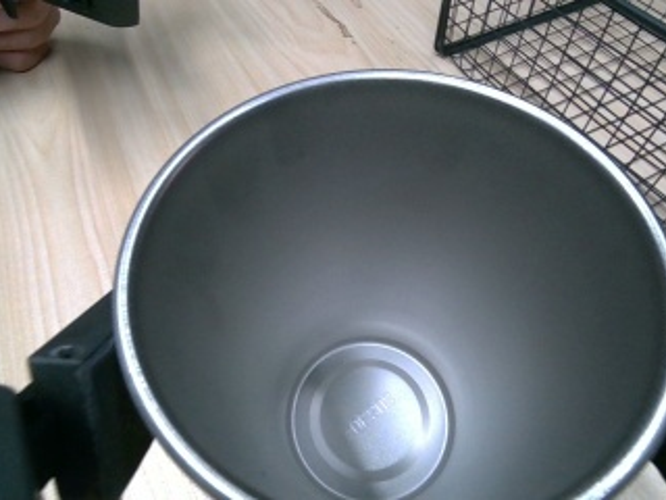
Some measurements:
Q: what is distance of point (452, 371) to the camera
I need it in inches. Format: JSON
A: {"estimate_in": 4.7}
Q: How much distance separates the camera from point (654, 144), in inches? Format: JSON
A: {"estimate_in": 9.2}
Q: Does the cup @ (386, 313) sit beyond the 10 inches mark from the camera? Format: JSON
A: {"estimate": false}
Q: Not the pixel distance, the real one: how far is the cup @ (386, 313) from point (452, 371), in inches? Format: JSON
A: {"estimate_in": 0.9}
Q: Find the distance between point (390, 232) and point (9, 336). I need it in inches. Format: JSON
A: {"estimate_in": 6.7}
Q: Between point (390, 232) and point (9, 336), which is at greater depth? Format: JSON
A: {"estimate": "point (9, 336)"}
